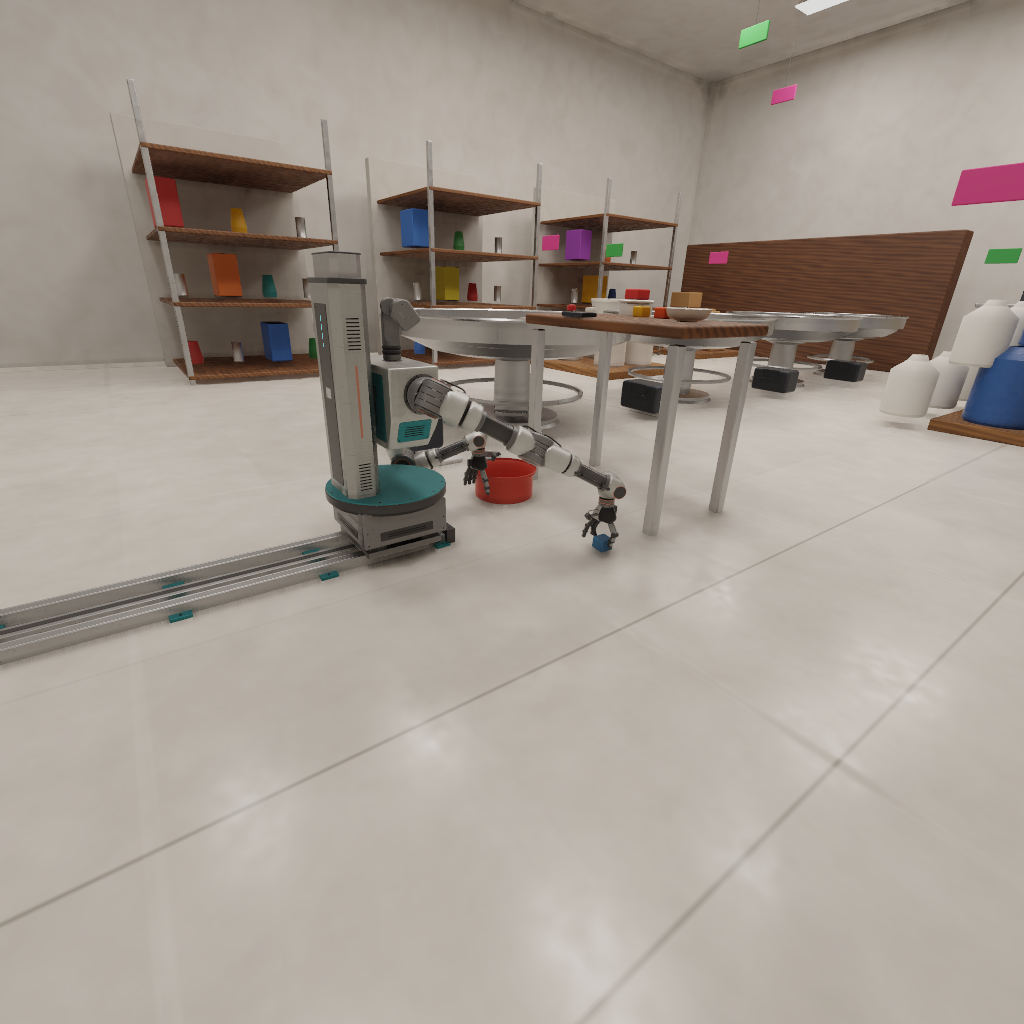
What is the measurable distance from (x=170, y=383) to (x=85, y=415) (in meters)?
1.394

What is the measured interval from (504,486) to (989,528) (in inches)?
85.97

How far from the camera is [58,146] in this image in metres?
5.283

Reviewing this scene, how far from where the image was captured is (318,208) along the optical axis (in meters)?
6.812

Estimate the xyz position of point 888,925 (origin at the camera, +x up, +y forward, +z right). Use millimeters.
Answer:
(-661, 832, 602)

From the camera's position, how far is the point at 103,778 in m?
1.035

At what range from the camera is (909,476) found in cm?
300.1

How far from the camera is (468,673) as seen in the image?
1.350m

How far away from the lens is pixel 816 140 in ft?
28.763

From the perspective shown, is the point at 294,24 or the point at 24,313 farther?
the point at 294,24

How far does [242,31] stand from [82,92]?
182.9cm

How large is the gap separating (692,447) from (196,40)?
690.2 centimetres

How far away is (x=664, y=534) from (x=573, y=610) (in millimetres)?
731

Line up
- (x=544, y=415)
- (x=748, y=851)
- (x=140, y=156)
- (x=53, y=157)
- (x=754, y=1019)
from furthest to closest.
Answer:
(x=53, y=157) → (x=140, y=156) → (x=544, y=415) → (x=748, y=851) → (x=754, y=1019)

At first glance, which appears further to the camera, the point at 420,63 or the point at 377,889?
the point at 420,63

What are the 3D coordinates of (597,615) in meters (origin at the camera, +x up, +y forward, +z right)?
(-0.320, 1.610, 0.265)

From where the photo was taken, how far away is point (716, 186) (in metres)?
10.294

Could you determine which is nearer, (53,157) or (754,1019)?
(754,1019)

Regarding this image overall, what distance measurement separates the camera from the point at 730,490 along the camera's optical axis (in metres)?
2.693

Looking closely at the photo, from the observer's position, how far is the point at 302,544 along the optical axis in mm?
1905

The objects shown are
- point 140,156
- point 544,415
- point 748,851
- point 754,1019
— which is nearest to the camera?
point 754,1019

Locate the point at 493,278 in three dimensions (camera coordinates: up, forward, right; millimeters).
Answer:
(3873, 8628, -307)

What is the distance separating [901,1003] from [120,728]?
149.5cm
